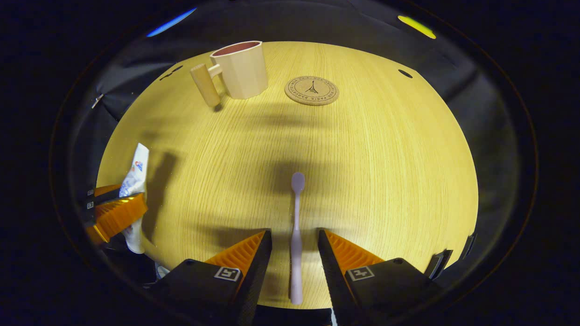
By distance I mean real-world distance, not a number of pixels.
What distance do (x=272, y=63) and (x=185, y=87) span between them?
233 millimetres

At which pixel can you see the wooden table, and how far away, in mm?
[385,159], 167 mm

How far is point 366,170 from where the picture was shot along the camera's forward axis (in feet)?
0.53

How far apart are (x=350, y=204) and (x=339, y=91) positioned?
0.668ft

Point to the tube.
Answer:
(135, 173)

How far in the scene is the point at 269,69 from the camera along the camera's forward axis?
10.12 inches

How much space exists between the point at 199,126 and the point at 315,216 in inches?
8.84

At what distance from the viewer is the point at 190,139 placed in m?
0.20

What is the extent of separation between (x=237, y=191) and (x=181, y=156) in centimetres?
12.0

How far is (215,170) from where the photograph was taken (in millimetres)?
173

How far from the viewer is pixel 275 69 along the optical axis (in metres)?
0.26

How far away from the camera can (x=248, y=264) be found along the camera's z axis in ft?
0.26

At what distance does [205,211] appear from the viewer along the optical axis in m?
0.15

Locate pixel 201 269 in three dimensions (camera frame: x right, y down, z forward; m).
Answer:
(-0.055, 0.075, 0.058)

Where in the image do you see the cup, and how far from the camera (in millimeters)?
[238, 68], 158 millimeters

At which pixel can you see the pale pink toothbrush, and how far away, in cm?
(296, 229), 13.9 cm

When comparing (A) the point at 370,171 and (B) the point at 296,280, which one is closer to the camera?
(B) the point at 296,280

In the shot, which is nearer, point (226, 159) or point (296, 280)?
point (296, 280)

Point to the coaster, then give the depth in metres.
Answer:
(311, 90), 0.217 metres

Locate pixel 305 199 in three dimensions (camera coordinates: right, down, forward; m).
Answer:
(0.017, 0.044, 0.154)

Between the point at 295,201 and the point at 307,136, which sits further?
the point at 307,136

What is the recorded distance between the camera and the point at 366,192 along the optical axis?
152 millimetres
